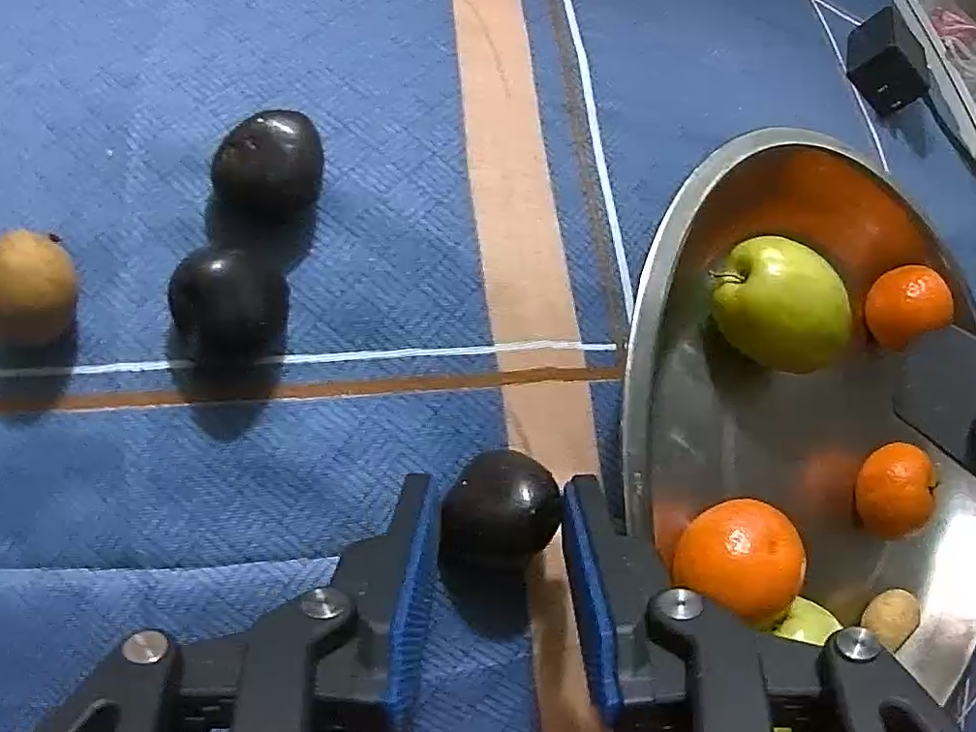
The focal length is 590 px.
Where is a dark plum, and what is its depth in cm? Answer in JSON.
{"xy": [501, 517], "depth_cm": 11.9}
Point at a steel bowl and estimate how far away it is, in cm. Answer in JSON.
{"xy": [644, 389], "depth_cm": 12.7}
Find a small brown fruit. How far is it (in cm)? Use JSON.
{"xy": [26, 288], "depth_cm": 9.3}
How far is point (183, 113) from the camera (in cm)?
13.4
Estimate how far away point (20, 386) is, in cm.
10.4
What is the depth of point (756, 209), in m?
0.187
